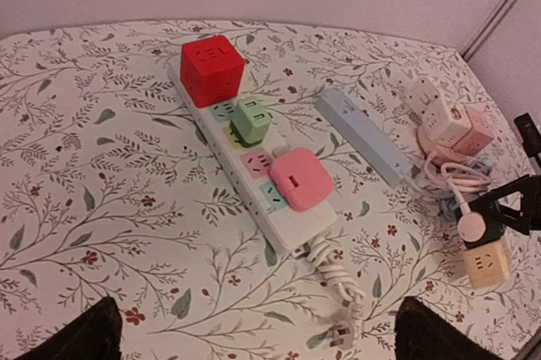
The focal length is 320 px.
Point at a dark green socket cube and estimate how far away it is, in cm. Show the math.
Position in the image: (251, 119)
Endpoints: (238, 102), (262, 138)
Size in pixels = √((262 - 238)² + (138 - 102)²) = 43 px
Actual size ≈ 4.9 cm
Depth = focal length · actual size / size in pixels = 320 · 4.9 / 43 = 36.5 cm
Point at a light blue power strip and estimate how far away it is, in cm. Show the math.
Position in the image: (364, 135)
Endpoints: (322, 93), (404, 177)
Size in pixels = √((404 - 322)² + (177 - 93)²) = 117 px
Actual size ≈ 17.4 cm
Depth = focal length · actual size / size in pixels = 320 · 17.4 / 117 = 47.6 cm
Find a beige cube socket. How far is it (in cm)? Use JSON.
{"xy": [488, 260], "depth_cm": 31.4}
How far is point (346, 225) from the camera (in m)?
0.384
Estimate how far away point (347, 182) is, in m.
0.419
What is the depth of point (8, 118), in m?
0.341
